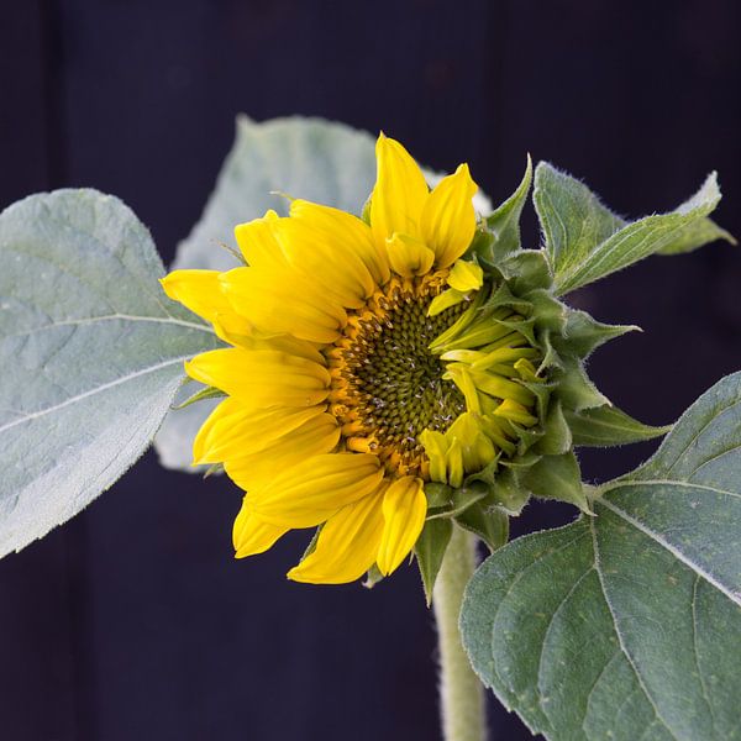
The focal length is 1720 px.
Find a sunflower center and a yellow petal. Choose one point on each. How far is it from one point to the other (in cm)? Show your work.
Sunflower center: pixel (395, 374), depth ≈ 40.2 cm
Yellow petal: pixel (262, 377), depth ≈ 38.0 cm
Gap across the image ≈ 3.0 cm
Depth gap = 40.2 − 38.0 = 2.2 cm
Distance = √(gap across the image² + depth gap²) = √(3.0² + 2.2²) = 3.7 cm
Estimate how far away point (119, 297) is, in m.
0.455
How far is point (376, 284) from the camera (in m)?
0.395
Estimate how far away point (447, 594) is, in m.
0.414
